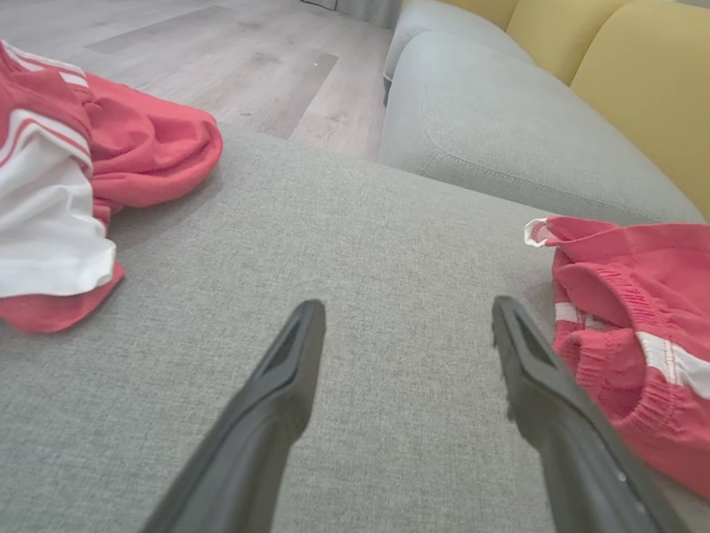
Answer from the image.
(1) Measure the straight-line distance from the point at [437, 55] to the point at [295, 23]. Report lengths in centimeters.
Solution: About 187.2 cm.
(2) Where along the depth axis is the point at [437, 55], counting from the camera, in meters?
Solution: About 1.119 m.
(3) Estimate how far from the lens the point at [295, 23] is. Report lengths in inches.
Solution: About 104.6 in.
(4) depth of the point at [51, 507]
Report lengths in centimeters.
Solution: About 15.1 cm.
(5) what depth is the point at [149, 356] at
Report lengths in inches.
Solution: About 7.8 in.
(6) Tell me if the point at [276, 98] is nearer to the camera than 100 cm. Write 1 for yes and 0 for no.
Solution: 0
